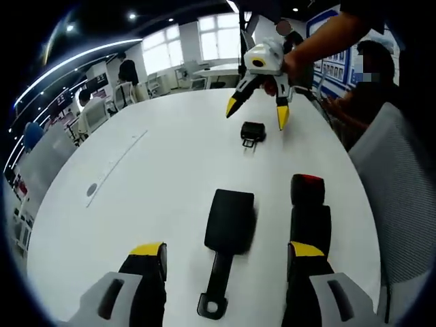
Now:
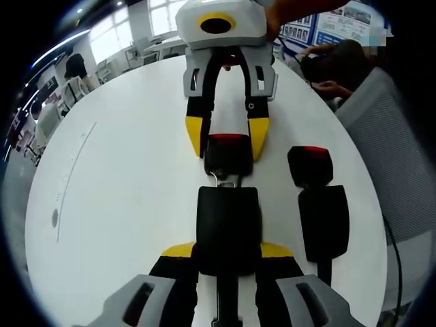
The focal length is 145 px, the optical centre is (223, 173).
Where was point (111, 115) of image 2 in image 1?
[162, 127]
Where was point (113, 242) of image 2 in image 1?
[143, 216]
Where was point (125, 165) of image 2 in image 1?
[170, 167]
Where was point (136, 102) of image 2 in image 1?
[185, 122]
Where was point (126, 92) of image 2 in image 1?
[176, 111]
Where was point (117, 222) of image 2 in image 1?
[152, 203]
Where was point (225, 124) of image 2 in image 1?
[250, 153]
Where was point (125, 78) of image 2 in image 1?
[175, 98]
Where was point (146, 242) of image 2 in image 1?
[171, 220]
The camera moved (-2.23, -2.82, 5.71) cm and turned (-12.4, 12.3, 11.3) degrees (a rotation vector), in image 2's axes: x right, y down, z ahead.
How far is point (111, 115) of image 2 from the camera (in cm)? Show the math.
Same point in image 1: (162, 127)
Lens distortion: too large to triangulate
Estimated depth ≈ 24.2 cm
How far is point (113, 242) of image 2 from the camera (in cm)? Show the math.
Same point in image 1: (143, 216)
Lens distortion: too large to triangulate
Estimated depth ≈ 11.7 cm
